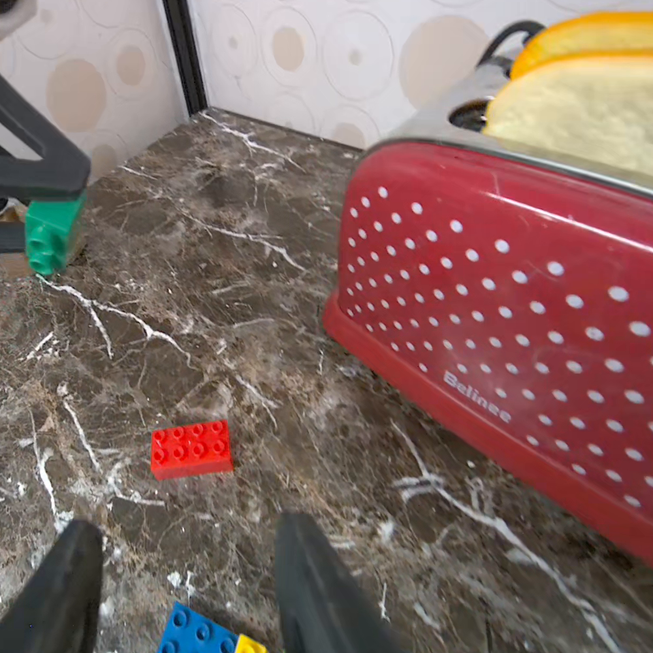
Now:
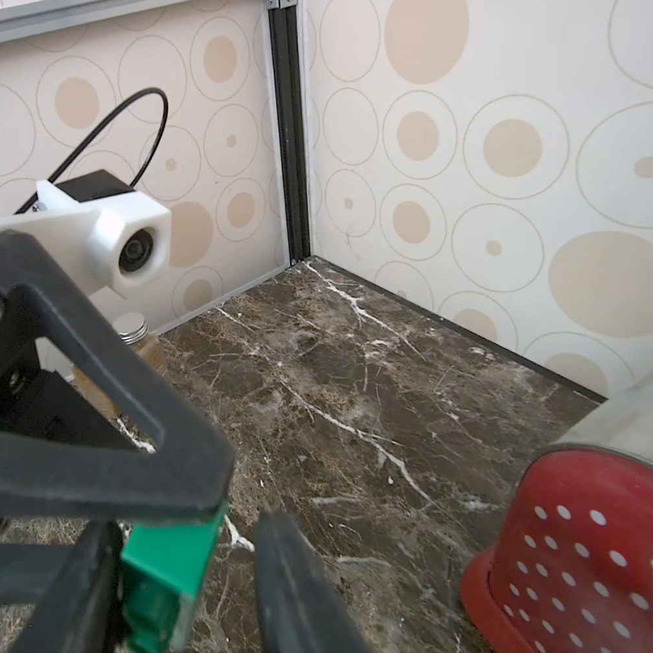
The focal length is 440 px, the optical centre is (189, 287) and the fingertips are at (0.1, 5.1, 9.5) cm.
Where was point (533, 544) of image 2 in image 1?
[353, 243]
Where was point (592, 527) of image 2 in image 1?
[381, 202]
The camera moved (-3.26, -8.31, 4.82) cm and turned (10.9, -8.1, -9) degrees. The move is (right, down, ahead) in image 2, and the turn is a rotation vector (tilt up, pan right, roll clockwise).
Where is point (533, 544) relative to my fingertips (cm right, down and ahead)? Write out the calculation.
In image 1: (353, 243)
Lens distortion: small, but non-square pixels can throw off triangulation
Depth: about 24.4 cm
Right of the camera: about 19.1 cm
Down from the camera: about 13.4 cm
Offset = (right, down, depth) - fingertips = (19.1, 13.4, 24.4) - (0.1, 5.1, 9.5) = (19.0, 8.3, 14.9) cm
Would closing now pinch that exact spot? no
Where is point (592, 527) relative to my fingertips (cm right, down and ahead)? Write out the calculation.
In image 1: (381, 202)
Lens distortion: small, but non-square pixels can throw off triangulation
Depth: about 20.9 cm
Right of the camera: about 19.2 cm
Down from the camera: about 10.7 cm
Offset = (right, down, depth) - fingertips = (19.2, 10.7, 20.9) - (0.1, 5.1, 9.5) = (19.1, 5.6, 11.4) cm
Would closing now pinch that exact spot? no
